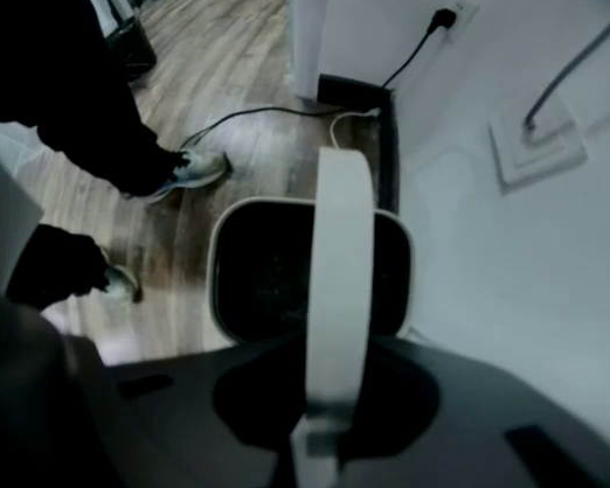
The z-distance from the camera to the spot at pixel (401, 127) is 0.33 m.
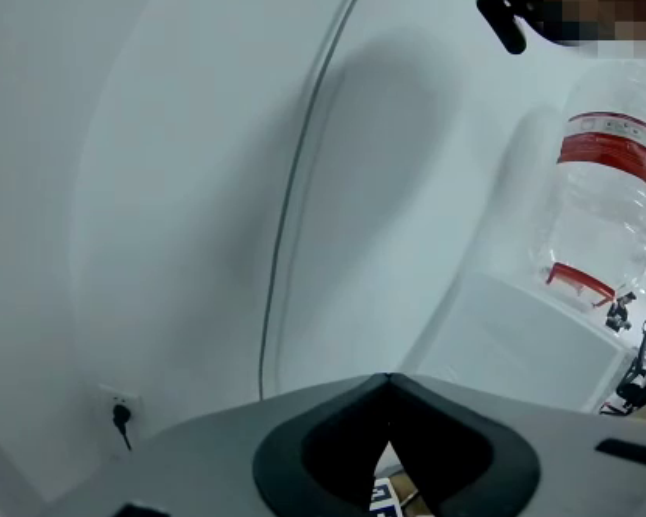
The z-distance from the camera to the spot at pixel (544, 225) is 0.30 m.
